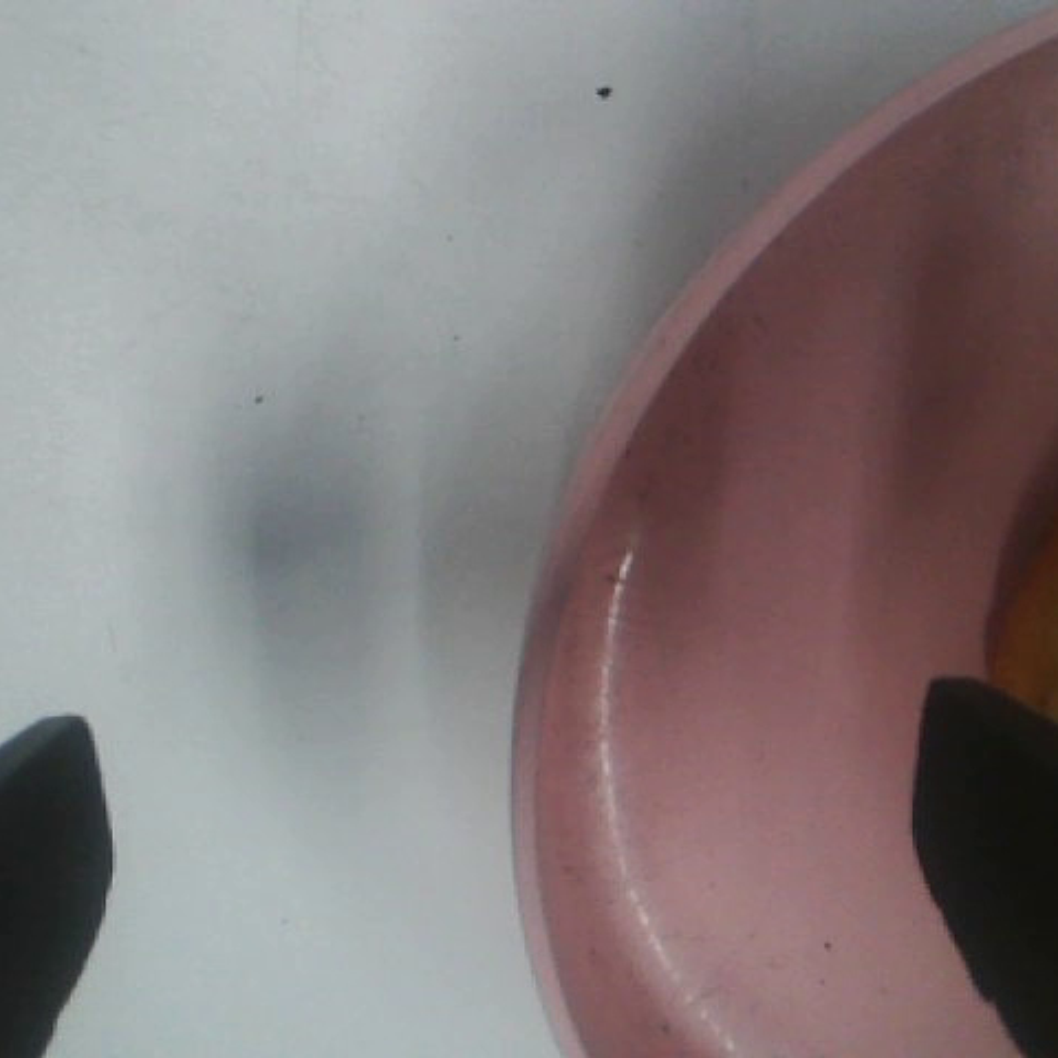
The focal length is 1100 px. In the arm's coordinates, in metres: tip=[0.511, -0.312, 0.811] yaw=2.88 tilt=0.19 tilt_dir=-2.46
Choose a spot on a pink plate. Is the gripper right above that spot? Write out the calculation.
Pink plate: pixel (799, 571)
Spot straight below the gripper: (451, 638)
Gap right in the picture ≈ 0.051 m
Gap up in the picture ≈ 0.011 m
Picture right, in the arm's axes = (cos(yaw), sin(yaw)) = (cos(2.88), sin(2.88)) = (-0.966, 0.259)
Picture up, in the arm's axes = (-sin(yaw), cos(yaw)) = (-0.259, -0.966)
Move = gap right × picture right + gap up × picture up = 0.051 × (-0.966, 0.259) + 0.011 × (-0.259, -0.966) = (-0.052, 0.003) m
Target = tip + move = (0.511, -0.312) + (-0.052, 0.003) = (0.459, -0.309) m
Length of the move = √((-0.052)² + 0.003²) = 0.052 m
Lined up (within 0.02 m)? 0.052 ≥ 0.02, so no
